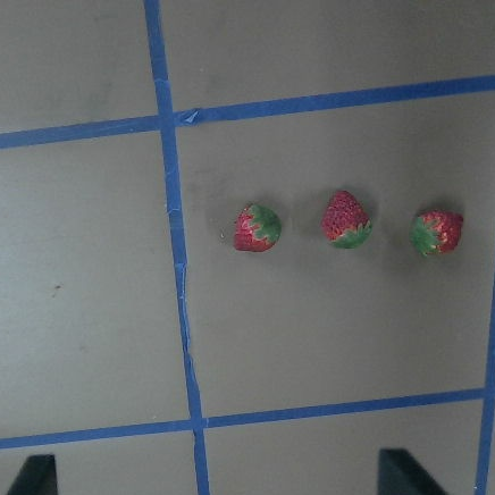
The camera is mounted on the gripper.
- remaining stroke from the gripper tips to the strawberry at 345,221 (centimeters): 20.0
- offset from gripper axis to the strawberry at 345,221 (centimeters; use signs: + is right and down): [+10.0, -7.2]
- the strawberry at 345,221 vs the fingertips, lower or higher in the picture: higher
